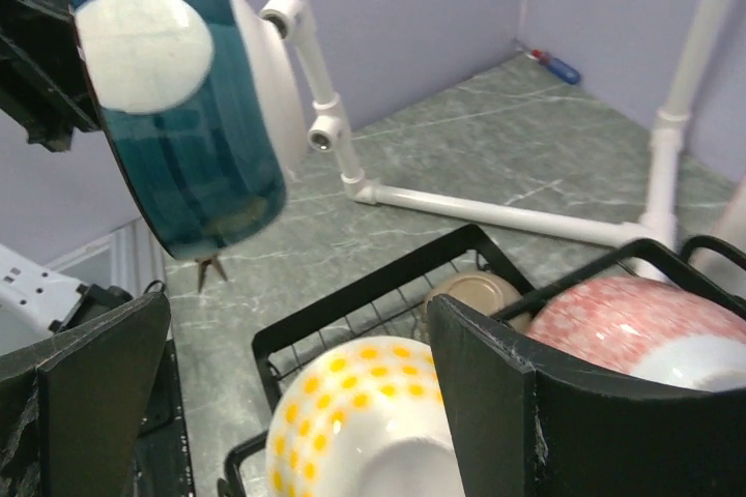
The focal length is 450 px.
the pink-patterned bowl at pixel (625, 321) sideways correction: right by 13.4 cm
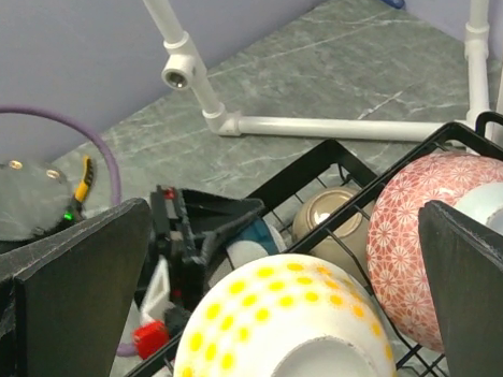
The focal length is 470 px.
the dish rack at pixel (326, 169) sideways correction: right by 3.5 cm
